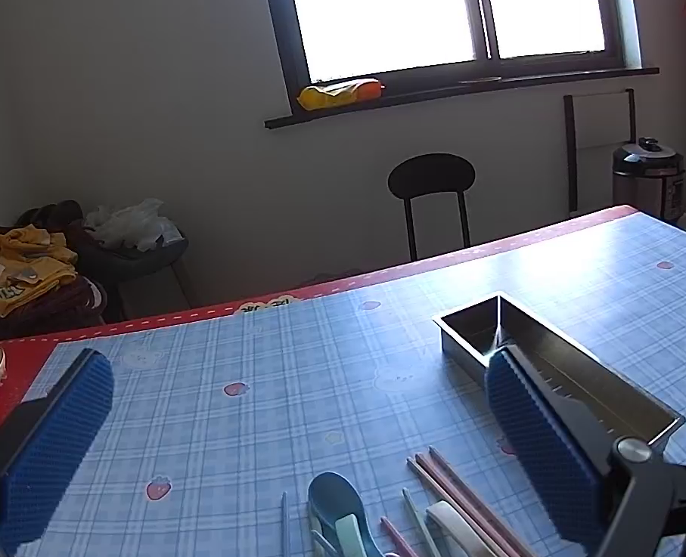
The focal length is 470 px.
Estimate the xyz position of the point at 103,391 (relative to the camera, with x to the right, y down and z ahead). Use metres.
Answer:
(-0.058, 0.030, 0.103)

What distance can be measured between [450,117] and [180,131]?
83.6 centimetres

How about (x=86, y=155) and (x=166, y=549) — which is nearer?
(x=166, y=549)

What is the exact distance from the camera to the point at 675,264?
1.858 ft

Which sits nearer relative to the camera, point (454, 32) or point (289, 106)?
point (289, 106)

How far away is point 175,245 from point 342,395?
838 millimetres

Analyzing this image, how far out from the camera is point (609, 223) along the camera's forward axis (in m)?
0.736

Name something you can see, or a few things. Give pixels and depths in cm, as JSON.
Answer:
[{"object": "dark blue spoon", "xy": [339, 503], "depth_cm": 33.8}]

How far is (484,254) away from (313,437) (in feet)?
1.435

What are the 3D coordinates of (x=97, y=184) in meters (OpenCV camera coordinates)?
(-0.745, -0.273, 1.254)

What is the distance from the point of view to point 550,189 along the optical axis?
1558 mm

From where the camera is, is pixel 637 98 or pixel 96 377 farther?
pixel 637 98

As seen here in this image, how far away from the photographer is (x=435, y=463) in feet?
1.238

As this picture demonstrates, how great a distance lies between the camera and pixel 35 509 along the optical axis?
67mm

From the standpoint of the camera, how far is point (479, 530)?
0.302 metres

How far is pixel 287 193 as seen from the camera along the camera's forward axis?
4.522 ft

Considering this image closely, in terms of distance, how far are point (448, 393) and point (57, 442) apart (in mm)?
423

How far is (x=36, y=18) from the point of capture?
1018mm
